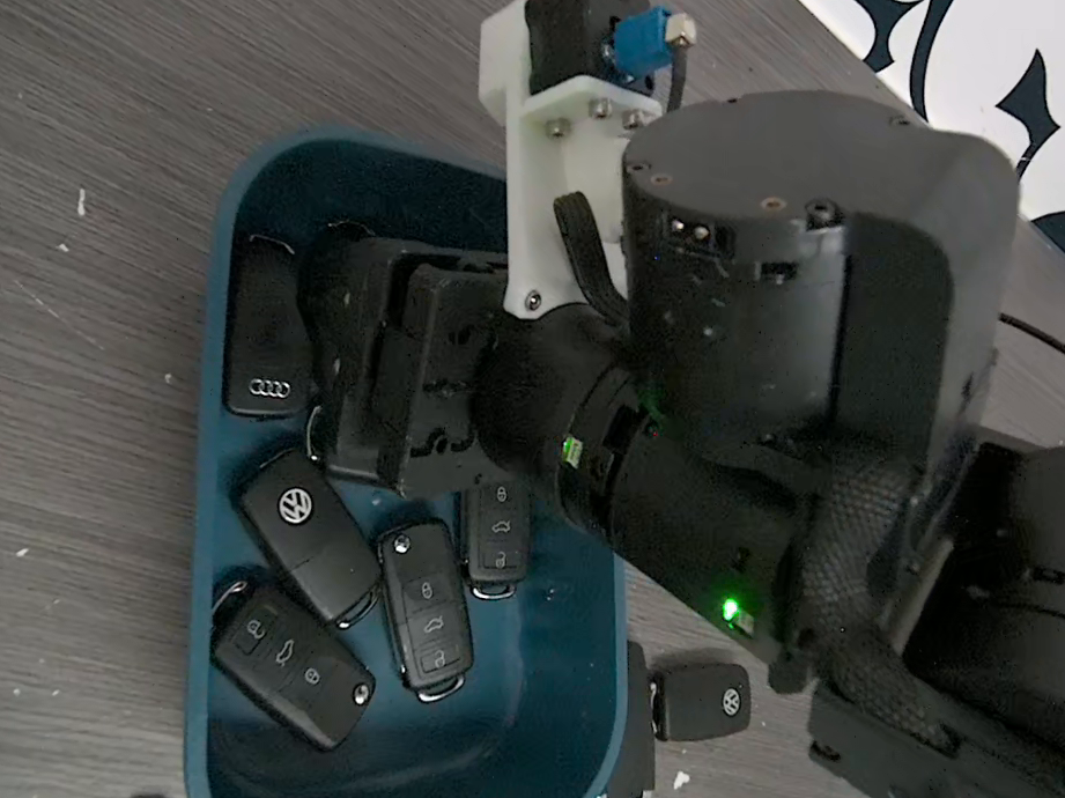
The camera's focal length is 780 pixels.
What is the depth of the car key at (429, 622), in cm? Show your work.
True size ~ 6.8 cm
Endpoints: (408, 525), (445, 695)
Size in the image = sqrt((445 - 408)**2 + (695 - 525)**2) = 174 px
Distance from the camera = focal length * true size / size in the image = 780 * 6.8 / 174 = 30.5 cm
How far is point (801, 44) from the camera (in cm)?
59.3
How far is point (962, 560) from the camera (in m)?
0.160
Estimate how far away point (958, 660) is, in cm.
14.1
